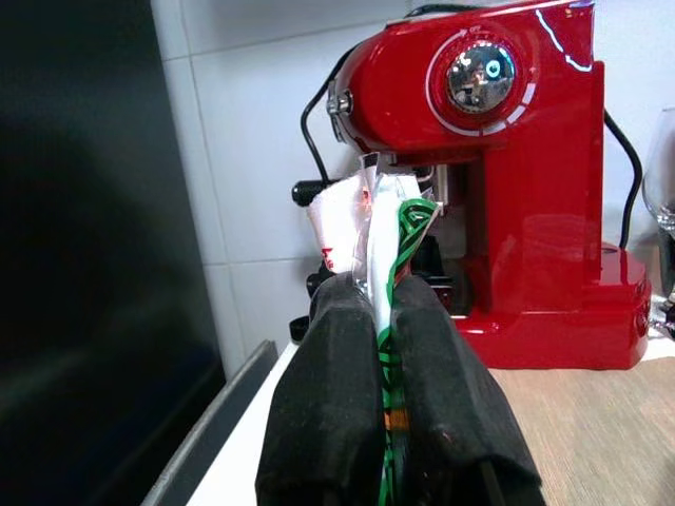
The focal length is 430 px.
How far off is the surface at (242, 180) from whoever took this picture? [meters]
0.596
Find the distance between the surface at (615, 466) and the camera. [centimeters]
24.3
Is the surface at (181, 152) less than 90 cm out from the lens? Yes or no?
Yes.
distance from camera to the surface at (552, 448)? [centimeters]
26.2
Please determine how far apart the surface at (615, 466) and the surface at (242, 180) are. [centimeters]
50.9
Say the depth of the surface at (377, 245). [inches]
3.5
